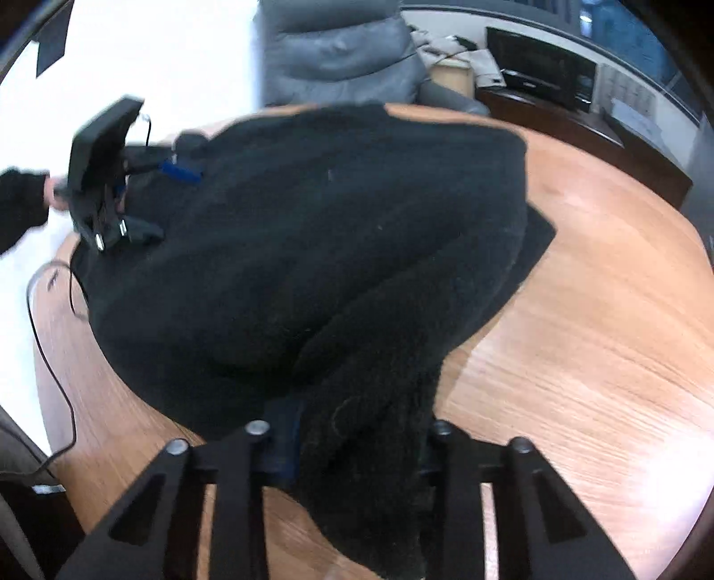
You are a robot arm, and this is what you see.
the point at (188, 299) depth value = 18.1 centimeters.
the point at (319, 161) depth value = 24.0 centimeters.
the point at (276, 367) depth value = 14.9 centimeters.
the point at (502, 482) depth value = 6.0 centimeters.
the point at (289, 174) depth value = 23.5 centimeters.
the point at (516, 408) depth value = 14.2 centimeters.
